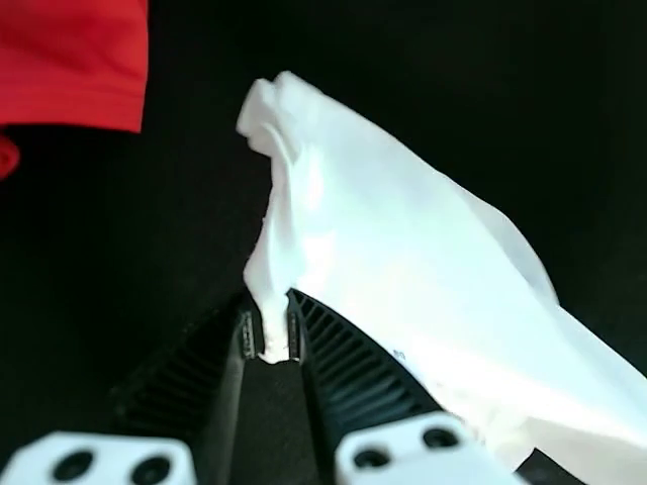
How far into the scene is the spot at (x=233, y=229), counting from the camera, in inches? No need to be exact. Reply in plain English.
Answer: 11 inches, roughly.
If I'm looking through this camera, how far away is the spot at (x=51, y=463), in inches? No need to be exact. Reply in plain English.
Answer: 3 inches, roughly.
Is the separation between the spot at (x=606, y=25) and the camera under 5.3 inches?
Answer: No.
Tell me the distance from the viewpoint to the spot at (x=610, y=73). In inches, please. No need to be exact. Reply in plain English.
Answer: The camera is 10 inches from the spot at (x=610, y=73).
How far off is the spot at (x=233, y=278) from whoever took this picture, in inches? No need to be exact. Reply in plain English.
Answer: Roughly 11 inches.
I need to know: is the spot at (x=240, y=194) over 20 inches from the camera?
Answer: No.
